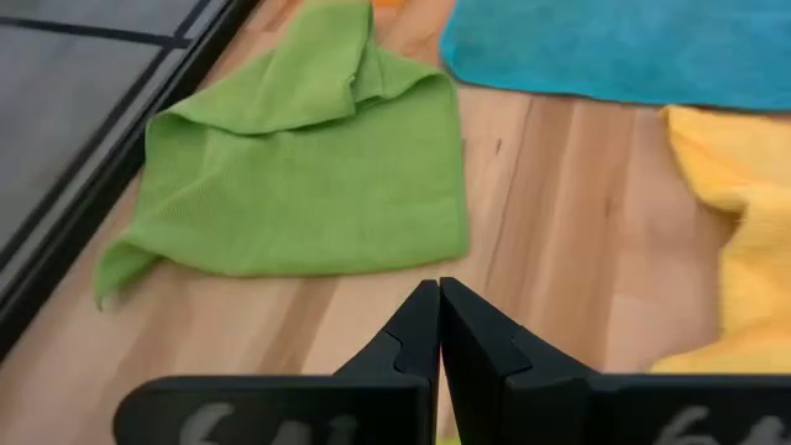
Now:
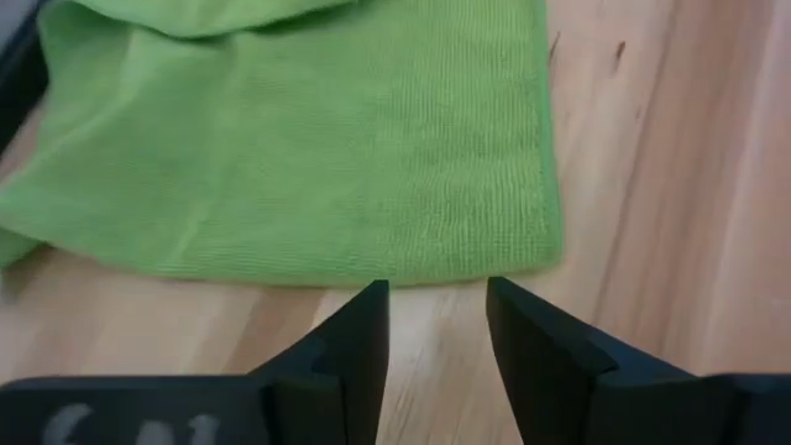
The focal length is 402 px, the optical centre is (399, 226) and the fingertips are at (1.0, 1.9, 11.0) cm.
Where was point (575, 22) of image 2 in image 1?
[475, 128]
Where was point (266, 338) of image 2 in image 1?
[306, 310]
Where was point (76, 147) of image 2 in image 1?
[184, 201]
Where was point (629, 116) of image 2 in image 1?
[505, 177]
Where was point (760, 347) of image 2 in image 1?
[566, 291]
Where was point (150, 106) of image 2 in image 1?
[228, 176]
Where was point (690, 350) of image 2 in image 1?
[534, 294]
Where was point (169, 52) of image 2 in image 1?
[236, 143]
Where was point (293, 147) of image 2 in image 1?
[318, 198]
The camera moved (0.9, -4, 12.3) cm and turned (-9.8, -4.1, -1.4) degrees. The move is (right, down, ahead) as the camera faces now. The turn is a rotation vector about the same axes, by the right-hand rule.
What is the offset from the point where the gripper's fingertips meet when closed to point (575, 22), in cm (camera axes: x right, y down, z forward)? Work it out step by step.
Same point in image 1: (475, 128)
Lens distortion: small
Without the rotation = (475, 128) rotated by (9.8, 4.1, 1.4) degrees = (514, 51)
Disparity in x = 514 - 575 = -61 px
Pixels from centre = 514 - 399 = 115 px
Depth = (focal length · move right - pixels from centre · move ahead) / disparity = (402 · 0.9 - 115 · 12.3) / (-61) = (361.8 - 1414.5) / (-61) = -1052.7 / (-61) = 17.3 cm
Right of the camera ≈ 7.6 cm
Down from the camera ≈ -9.0 cm
Offset = (right, down, depth) - fingertips = (7.6, -9.0, 17.3) - (1.0, 1.9, 11.0) = (6.6, -10.9, 6.3) cm
Between the fingers? no
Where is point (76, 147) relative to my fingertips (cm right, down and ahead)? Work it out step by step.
Same point in image 1: (184, 201)
Lens distortion: small
Without the rotation = (184, 201) rotated by (9.8, 4.1, 1.4) degrees = (216, 128)
Disparity in x = 216 - 76 = 140 px
Pixels from centre = 216 - 399 = -183 px
Depth = (focal length · move right - pixels from centre · move ahead) / disparity = (402 · 0.9 - (-183) · 12.3) / 140 = (361.8 - (-2250.9)) / 140 = 2612.7 / 140 = 18.7 cm
Right of the camera ≈ -15.3 cm
Down from the camera ≈ -3.7 cm
Offset = (right, down, depth) - fingertips = (-15.3, -3.7, 18.7) - (1.0, 1.9, 11.0) = (-16.3, -5.6, 7.7) cm
Between the fingers? no
